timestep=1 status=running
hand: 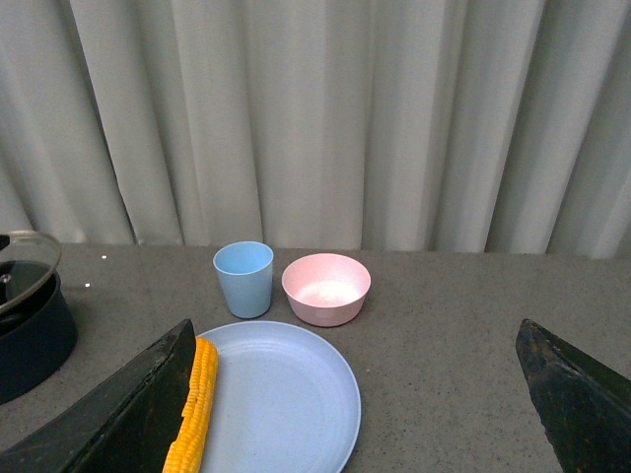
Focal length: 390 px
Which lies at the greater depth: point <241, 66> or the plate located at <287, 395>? point <241, 66>
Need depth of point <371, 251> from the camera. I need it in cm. 67.3 centimeters
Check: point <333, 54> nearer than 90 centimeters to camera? yes
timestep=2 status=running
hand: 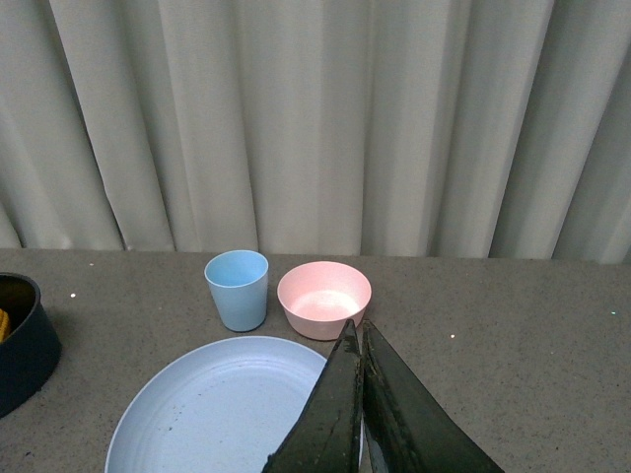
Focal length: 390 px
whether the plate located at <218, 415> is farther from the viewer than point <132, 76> no
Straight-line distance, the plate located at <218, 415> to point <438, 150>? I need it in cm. 44.6 centimeters
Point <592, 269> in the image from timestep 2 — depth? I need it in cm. 61.2 centimeters
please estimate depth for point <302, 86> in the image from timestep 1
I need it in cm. 54.0 centimeters
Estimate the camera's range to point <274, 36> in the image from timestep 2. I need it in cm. 48.6 centimeters
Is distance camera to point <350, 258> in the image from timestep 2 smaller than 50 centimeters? no
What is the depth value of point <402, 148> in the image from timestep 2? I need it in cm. 56.4 centimeters
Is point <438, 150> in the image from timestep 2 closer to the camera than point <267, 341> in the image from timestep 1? no
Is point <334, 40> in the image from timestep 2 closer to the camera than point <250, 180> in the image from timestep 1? yes
